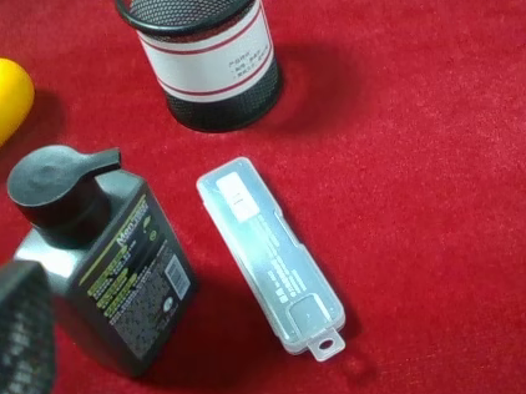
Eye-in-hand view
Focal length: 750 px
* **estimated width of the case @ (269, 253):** 37 millimetres.
